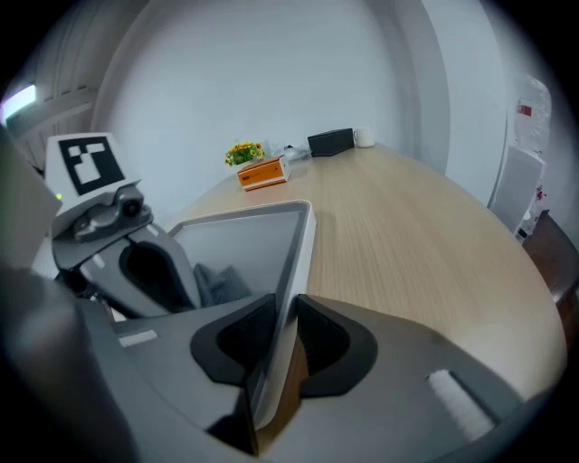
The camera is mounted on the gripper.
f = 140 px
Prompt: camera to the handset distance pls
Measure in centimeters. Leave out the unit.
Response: Not in frame.

Prompt: The cloth or the surface at (x=196, y=222): which one is farther away from the camera?
Response: surface at (x=196, y=222)

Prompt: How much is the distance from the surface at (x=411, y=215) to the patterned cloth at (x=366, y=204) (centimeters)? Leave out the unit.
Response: Not in this picture.

